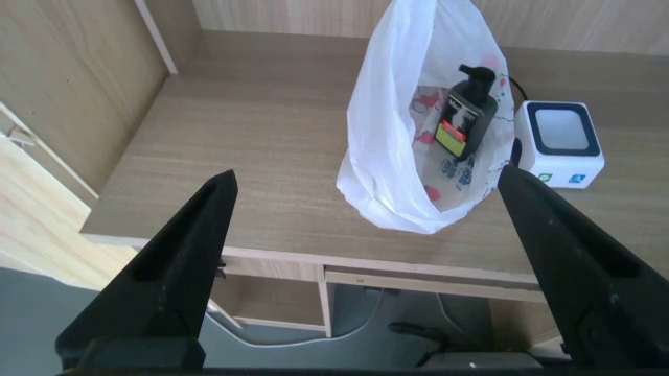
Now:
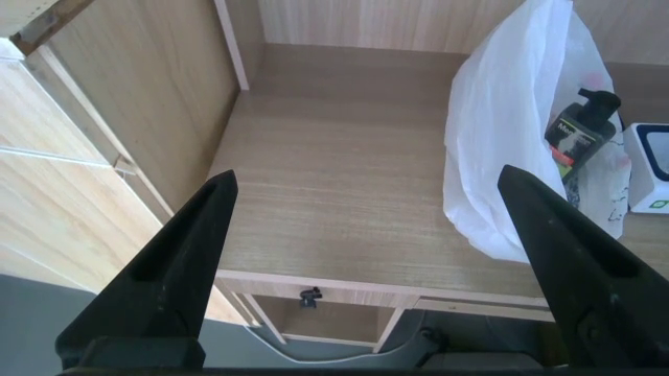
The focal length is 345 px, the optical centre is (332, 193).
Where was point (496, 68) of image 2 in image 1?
[377, 45]
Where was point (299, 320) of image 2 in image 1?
[250, 302]
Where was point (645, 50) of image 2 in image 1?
[563, 37]
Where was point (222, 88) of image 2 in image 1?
[148, 71]
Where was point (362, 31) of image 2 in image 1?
[291, 17]
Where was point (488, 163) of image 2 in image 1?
[368, 135]
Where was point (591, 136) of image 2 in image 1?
[473, 111]
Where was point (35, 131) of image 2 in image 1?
out of view
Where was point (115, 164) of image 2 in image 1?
[9, 134]
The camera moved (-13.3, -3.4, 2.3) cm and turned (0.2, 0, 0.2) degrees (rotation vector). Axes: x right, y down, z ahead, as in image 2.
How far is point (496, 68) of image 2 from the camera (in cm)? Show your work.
Match in image 1: (377, 45)
Lens distortion: small
With the camera's turn undone = (377, 45) rotated by (-0.2, 0, -0.2) degrees = (376, 46)
Parallax in x = 376 − 496 = -120 px
Pixels from centre = 376 − 332 = 44 px
Depth = (focal length × move right − pixels from centre × move ahead) ÷ parallax = (345 × (-13.3) − 44 × 2.3) ÷ (-120) = (-4588.5 − 101.2) ÷ (-120) = -4689.7 ÷ (-120) = 39.1 cm
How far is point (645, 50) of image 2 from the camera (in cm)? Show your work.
Match in image 1: (563, 37)
Lens distortion: small
With the camera's turn undone = (563, 37) rotated by (-0.2, 0, -0.2) degrees = (562, 38)
Parallax in x = 562 − 645 = -83 px
Pixels from centre = 562 − 332 = 230 px
Depth = (focal length × move right − pixels from centre × move ahead) ÷ parallax = (345 × (-13.3) − 230 × 2.3) ÷ (-83) = (-4588.5 − 529) ÷ (-83) = -5117.5 ÷ (-83) = 61.7 cm
